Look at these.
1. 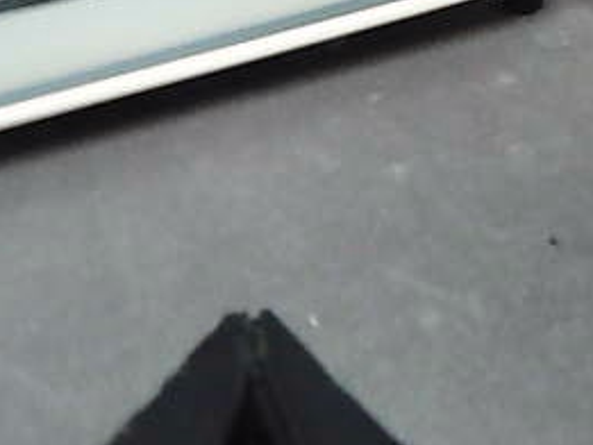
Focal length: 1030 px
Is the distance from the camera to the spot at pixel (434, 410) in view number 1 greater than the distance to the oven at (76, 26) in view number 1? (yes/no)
no
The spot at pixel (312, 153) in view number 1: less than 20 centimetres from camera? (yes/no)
no
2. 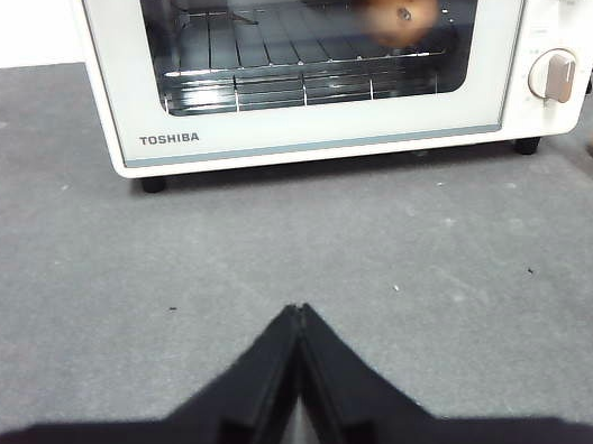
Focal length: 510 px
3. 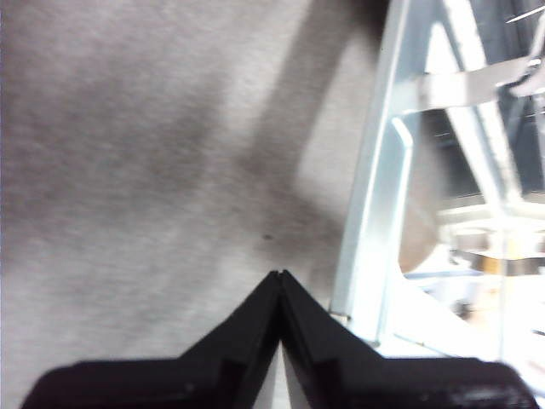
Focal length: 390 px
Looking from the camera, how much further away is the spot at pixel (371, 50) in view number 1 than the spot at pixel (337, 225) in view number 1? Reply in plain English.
With the spot at pixel (337, 225) in view number 1 set to zero depth, the spot at pixel (371, 50) in view number 1 sits at 9.3 centimetres.
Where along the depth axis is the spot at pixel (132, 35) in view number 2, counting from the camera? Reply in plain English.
Measured from the camera, the spot at pixel (132, 35) in view number 2 is 32.3 centimetres away.
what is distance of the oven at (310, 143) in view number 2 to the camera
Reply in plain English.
The range from the camera to the oven at (310, 143) in view number 2 is 38.6 centimetres.
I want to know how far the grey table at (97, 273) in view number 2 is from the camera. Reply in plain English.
The grey table at (97, 273) in view number 2 has a depth from the camera of 32.6 centimetres.
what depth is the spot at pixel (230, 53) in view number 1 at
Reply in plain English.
The spot at pixel (230, 53) in view number 1 has a depth from the camera of 40.4 centimetres.
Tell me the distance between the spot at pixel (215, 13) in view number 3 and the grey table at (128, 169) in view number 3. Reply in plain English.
The spot at pixel (215, 13) in view number 3 and the grey table at (128, 169) in view number 3 sit about 6.5 centimetres from each other.
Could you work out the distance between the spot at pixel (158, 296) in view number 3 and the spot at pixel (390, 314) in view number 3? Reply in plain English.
The spot at pixel (158, 296) in view number 3 and the spot at pixel (390, 314) in view number 3 are 10.1 centimetres apart.
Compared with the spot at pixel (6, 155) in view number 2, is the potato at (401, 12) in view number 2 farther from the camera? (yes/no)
no
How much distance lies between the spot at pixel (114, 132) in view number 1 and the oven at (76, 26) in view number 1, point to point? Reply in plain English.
The distance of the spot at pixel (114, 132) in view number 1 from the oven at (76, 26) in view number 1 is about 5.7 centimetres.
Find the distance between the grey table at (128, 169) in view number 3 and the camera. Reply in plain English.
Along the camera's viewing axis, the grey table at (128, 169) in view number 3 is 12.7 centimetres out.
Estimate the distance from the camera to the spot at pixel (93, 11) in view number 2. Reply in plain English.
The distance from the camera to the spot at pixel (93, 11) in view number 2 is 31.1 centimetres.
